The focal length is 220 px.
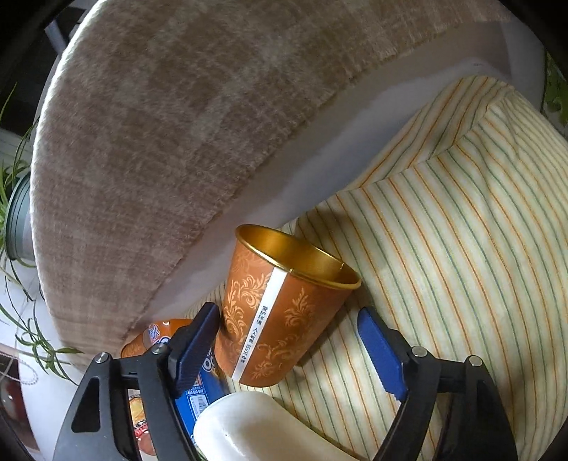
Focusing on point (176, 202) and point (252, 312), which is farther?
point (176, 202)

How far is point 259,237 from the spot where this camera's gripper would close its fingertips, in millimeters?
44

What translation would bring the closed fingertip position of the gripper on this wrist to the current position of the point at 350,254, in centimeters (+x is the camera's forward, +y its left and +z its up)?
(0.7, -4.1, 3.1)

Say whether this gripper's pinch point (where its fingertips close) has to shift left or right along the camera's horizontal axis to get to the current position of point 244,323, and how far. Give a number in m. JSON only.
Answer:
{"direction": "left", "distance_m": 0.020}

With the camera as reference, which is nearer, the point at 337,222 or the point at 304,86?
the point at 304,86

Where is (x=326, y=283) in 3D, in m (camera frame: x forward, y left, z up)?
(0.082, -0.016, -0.015)

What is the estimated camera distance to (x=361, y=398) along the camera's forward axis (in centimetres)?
10.8

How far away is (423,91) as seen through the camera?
0.334ft

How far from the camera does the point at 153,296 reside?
7.68 inches

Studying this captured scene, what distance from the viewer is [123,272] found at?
148mm

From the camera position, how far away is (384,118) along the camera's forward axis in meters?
0.118

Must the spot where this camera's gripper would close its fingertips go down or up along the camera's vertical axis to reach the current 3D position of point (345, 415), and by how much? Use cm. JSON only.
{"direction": "down", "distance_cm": 7.8}

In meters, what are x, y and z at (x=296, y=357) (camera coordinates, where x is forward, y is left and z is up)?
(0.105, -0.006, -0.060)

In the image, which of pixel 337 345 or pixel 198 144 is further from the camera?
pixel 337 345

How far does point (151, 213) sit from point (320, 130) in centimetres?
11.5

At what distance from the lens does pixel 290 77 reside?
0.081 m

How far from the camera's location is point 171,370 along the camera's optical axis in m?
0.062

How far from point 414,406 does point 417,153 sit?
0.137 m

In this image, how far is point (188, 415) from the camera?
0.124m

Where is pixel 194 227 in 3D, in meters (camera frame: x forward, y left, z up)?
(0.142, 0.063, 0.012)

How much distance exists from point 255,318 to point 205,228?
0.276ft

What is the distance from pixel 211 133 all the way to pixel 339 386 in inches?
6.60

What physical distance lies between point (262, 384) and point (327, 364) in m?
0.047

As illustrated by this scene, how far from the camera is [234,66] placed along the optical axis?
0.224 feet

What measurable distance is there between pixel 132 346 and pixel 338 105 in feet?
1.115
